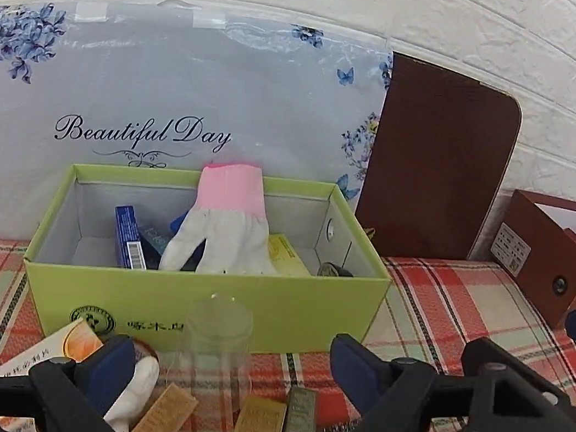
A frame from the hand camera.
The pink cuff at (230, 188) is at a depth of 38 cm.
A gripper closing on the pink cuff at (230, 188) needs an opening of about 6 cm.
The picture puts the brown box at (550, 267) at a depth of 41 cm.
